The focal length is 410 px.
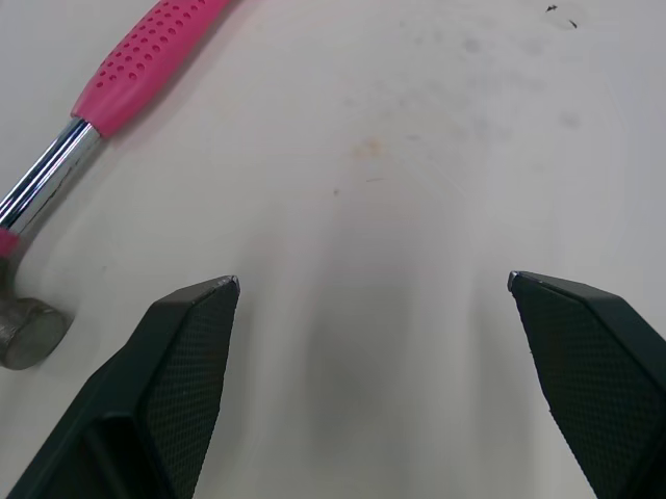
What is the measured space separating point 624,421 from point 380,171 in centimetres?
10.8

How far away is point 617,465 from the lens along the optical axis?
0.211 ft

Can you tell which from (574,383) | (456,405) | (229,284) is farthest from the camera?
(456,405)

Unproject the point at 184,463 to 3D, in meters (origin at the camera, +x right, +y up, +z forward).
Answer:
(-0.025, -0.035, 0.067)

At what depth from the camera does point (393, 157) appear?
152 mm

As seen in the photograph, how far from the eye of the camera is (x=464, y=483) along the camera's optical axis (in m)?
0.113

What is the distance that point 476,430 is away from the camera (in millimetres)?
120

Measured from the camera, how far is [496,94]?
164mm

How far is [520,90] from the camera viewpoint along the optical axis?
6.49 inches

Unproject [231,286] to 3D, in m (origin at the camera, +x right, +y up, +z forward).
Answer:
(-0.025, -0.009, 0.099)

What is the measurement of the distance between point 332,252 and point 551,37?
0.451 feet

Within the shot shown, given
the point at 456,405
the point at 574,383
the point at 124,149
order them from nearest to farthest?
the point at 574,383 → the point at 456,405 → the point at 124,149

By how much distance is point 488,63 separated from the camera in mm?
169

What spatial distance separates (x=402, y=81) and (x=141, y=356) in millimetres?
144

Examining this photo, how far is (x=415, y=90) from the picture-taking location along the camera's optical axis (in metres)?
0.162

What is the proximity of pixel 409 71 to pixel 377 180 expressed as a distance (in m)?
0.053

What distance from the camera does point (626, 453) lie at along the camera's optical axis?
0.062m

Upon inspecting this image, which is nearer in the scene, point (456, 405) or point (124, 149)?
point (456, 405)

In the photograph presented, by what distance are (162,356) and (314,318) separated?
0.240 ft

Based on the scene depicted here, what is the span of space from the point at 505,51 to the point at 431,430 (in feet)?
0.504

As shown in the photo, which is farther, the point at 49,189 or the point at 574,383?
the point at 49,189

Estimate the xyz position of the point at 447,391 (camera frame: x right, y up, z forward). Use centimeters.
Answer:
(3.4, -4.4, 12.5)

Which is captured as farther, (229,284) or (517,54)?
(517,54)
